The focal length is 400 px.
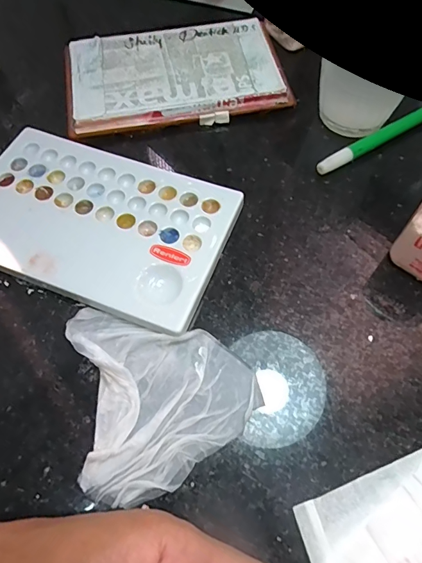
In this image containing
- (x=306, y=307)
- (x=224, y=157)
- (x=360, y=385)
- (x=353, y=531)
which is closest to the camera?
(x=353, y=531)

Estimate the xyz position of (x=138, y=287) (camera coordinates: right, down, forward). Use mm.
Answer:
(-38, 3, 209)

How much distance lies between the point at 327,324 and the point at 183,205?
10.4 cm

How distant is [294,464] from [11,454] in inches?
5.03

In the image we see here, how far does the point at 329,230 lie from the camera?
0.772 feet

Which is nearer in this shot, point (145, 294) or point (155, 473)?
point (155, 473)

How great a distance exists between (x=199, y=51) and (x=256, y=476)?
27.7 centimetres

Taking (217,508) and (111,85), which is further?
(111,85)

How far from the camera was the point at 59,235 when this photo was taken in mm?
224

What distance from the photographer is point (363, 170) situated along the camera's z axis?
0.832 feet

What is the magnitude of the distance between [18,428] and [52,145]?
168 mm

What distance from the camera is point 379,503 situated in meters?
0.168

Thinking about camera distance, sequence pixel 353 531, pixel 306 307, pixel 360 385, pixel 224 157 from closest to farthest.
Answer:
pixel 353 531 → pixel 360 385 → pixel 306 307 → pixel 224 157

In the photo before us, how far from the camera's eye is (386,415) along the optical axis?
18.8 centimetres

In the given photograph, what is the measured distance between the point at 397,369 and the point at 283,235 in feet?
0.307

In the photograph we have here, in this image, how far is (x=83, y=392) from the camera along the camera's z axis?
195mm

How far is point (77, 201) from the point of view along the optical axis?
0.234m

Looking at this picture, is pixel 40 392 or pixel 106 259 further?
pixel 106 259

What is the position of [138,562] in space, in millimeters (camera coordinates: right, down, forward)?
(-23, 87, 125)

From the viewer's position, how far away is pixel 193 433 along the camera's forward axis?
0.185 meters

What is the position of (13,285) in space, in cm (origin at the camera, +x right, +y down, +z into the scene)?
(-10.9, 0.2, 22.2)

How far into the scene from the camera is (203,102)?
0.881ft

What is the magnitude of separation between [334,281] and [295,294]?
0.023 metres
